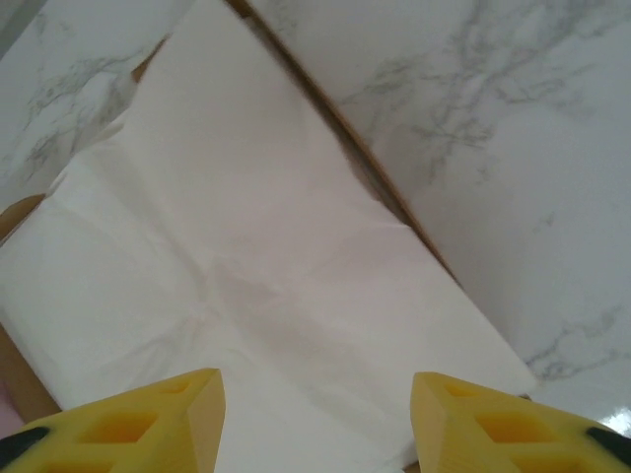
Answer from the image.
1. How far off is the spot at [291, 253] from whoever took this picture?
0.166 m.
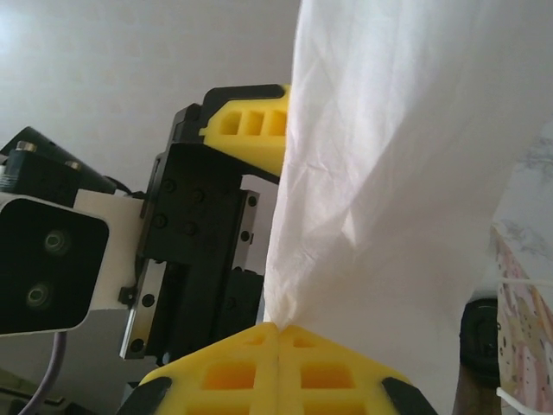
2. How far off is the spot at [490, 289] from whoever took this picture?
0.388 m.
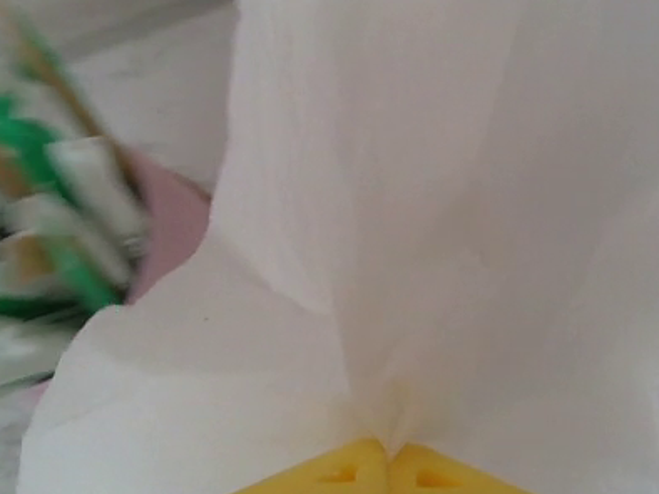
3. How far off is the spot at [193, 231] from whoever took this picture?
0.273 m.
